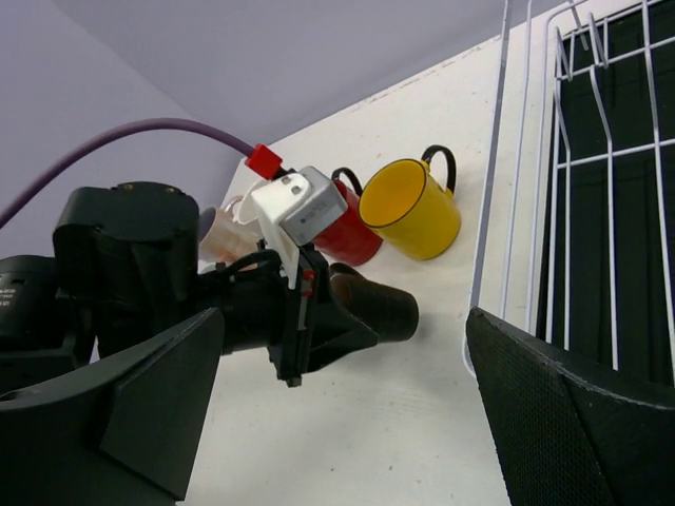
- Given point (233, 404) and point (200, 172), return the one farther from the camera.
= point (200, 172)
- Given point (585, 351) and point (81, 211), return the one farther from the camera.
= point (585, 351)
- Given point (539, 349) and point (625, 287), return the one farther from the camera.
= point (625, 287)
